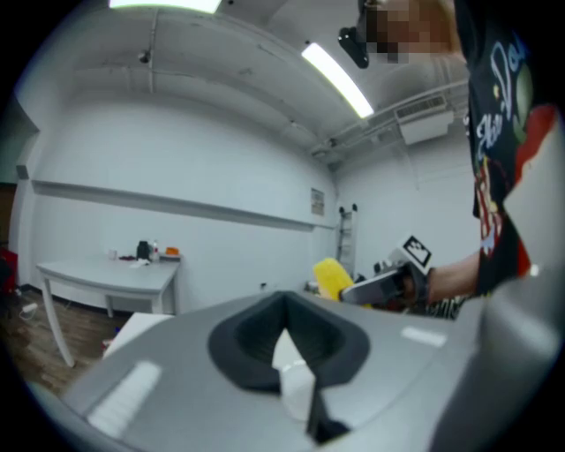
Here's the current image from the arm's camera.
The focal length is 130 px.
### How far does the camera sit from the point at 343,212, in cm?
299.4 cm.

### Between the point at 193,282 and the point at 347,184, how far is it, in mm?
3610 mm.

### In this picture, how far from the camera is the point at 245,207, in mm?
1834 mm.

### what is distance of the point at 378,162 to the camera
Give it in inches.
96.2 in.

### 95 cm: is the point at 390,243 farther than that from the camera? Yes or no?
Yes.

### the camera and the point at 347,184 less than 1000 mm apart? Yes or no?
No.

